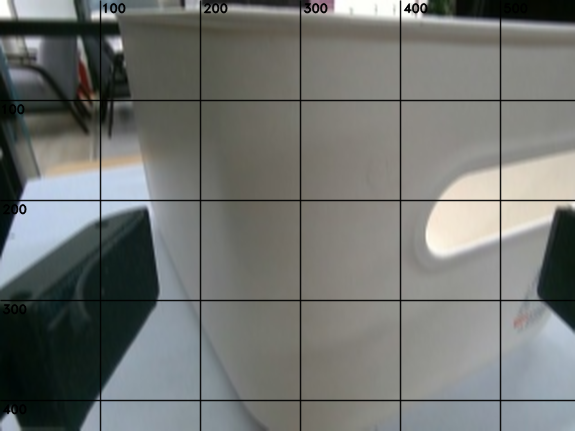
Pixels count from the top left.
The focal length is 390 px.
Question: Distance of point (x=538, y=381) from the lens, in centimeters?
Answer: 18.6 cm

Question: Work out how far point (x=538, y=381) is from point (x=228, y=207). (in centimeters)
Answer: 17.9 cm

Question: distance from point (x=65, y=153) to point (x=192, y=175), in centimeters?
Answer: 264.1 cm

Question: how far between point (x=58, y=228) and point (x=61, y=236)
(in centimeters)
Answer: 1.5 cm

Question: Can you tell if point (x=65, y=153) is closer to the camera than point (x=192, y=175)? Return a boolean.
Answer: False

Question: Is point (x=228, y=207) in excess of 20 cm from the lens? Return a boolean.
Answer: False

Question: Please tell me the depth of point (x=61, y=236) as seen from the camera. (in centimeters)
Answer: 33.3 cm

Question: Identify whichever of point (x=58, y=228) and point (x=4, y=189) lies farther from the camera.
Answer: Point (x=4, y=189)

